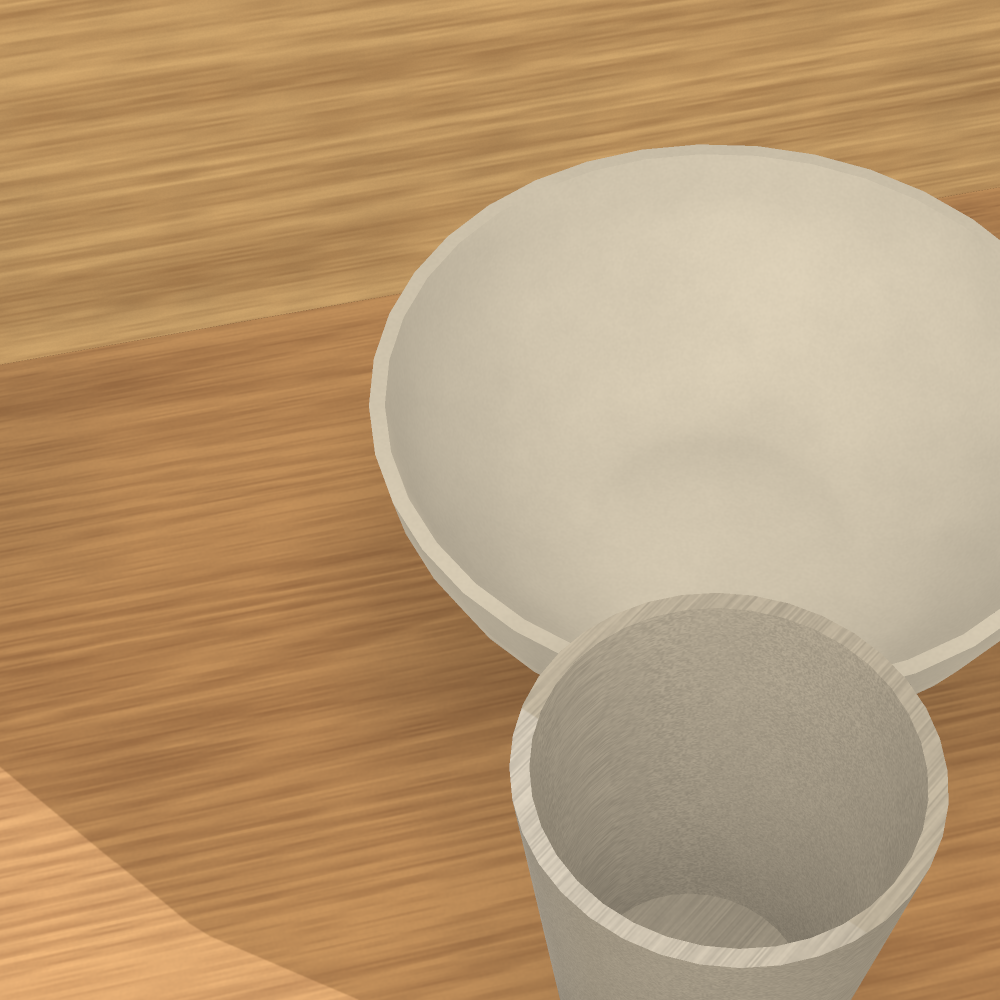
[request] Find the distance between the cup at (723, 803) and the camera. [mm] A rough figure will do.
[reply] 389 millimeters
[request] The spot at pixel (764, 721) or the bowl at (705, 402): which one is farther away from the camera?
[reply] the bowl at (705, 402)
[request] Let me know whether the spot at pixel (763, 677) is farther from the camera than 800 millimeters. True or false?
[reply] false
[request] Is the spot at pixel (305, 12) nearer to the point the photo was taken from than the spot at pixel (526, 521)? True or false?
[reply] false
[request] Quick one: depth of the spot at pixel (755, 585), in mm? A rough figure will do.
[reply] 452 millimeters
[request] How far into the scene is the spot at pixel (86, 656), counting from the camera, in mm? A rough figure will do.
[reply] 446 millimeters
